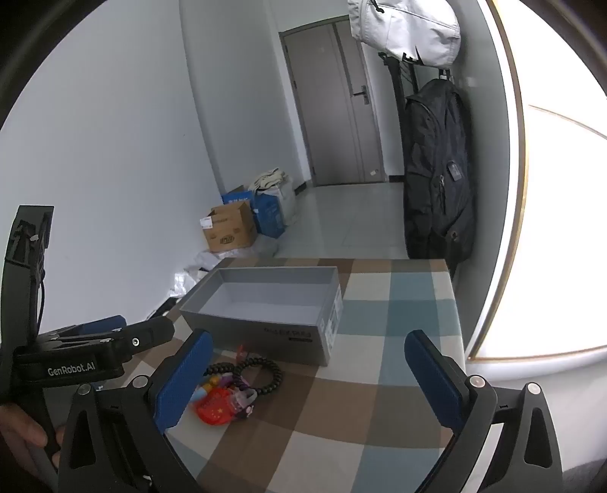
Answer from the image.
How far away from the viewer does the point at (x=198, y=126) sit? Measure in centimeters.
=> 112.7 centimeters
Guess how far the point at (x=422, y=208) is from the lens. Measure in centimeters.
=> 45.2 centimeters
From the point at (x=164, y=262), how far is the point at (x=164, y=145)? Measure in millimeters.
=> 634 millimeters
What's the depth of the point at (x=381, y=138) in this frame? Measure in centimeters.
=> 208.5 centimeters
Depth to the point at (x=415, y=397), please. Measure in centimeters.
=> 17.1 centimeters
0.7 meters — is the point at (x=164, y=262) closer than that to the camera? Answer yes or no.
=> no
